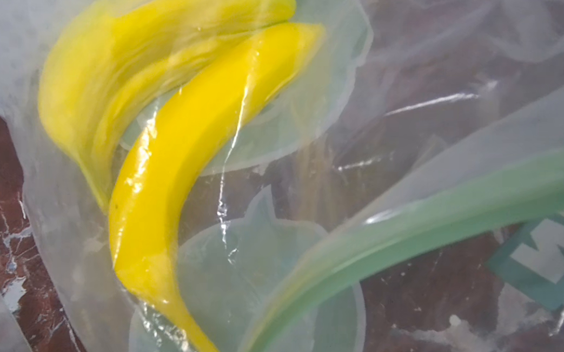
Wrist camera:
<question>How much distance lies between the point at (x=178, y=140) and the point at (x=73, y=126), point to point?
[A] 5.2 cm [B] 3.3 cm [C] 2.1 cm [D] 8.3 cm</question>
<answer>A</answer>
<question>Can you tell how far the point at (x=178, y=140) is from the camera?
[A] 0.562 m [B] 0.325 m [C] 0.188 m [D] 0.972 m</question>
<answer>C</answer>
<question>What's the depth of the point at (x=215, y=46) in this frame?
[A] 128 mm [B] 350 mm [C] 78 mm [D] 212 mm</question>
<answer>D</answer>
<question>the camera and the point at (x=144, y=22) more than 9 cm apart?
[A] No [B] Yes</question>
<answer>B</answer>
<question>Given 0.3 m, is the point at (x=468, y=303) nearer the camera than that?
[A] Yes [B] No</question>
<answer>A</answer>
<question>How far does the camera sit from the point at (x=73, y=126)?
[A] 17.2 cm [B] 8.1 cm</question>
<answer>A</answer>
